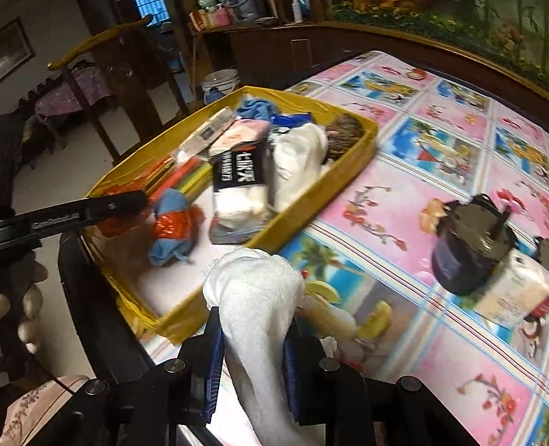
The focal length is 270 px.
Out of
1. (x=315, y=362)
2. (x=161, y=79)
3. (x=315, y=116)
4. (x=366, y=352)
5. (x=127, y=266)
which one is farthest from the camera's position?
(x=161, y=79)

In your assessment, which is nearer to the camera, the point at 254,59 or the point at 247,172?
the point at 247,172

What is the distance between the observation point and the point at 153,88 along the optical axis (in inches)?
121.26

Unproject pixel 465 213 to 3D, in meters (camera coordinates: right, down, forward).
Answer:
(0.151, -0.011, 0.174)

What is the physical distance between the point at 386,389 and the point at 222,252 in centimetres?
19.5

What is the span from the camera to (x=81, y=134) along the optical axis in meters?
2.701

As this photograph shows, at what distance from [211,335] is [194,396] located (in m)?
0.026

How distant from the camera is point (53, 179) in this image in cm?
208.2

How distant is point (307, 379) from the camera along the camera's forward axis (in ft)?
0.230

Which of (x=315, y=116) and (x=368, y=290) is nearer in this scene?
(x=368, y=290)

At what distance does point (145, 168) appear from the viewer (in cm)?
32.9

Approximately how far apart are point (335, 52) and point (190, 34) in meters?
1.186

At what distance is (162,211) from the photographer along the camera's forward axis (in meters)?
0.231

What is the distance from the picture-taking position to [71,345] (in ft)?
3.178

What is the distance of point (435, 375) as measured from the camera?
0.149 meters

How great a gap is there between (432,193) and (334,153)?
0.118 m

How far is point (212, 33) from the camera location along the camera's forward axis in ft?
5.032

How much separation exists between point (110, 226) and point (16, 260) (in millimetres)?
97

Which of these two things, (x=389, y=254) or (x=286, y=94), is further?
(x=286, y=94)

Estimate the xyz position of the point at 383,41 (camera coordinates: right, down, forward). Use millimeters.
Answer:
(547, -885, 1024)

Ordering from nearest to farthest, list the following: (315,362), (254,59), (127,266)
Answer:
(315,362)
(127,266)
(254,59)

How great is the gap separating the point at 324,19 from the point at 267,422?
163.2 cm

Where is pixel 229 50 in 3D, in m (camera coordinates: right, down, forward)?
(-0.321, -1.367, 1.812)
